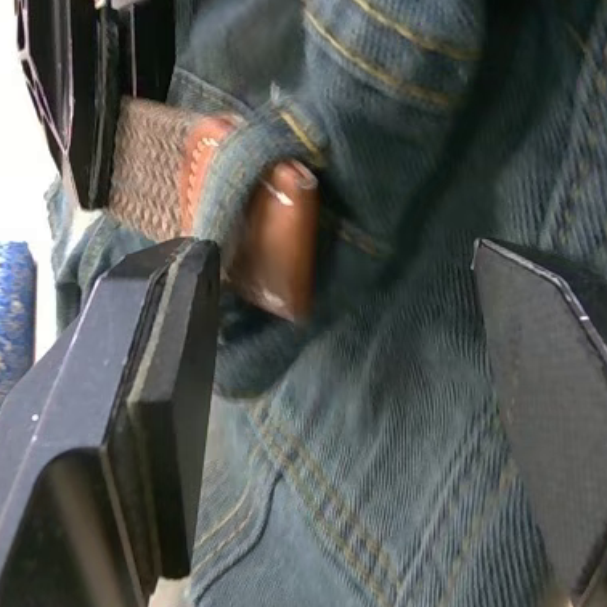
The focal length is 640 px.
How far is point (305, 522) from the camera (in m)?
0.147
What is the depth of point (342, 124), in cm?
10.3
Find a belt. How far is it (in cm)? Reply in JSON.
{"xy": [167, 148], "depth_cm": 14.5}
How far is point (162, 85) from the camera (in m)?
0.175
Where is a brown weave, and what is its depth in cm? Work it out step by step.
Location: (145, 204)
Endpoints: (141, 231), (160, 104)
Apparent size = sqrt((160 - 141)**2 + (231 - 104)**2) = 128 px
Real size ~ 3.1 cm
Depth = focal length * real size / apparent size = 640 * 3.1 / 128 = 15.5 cm
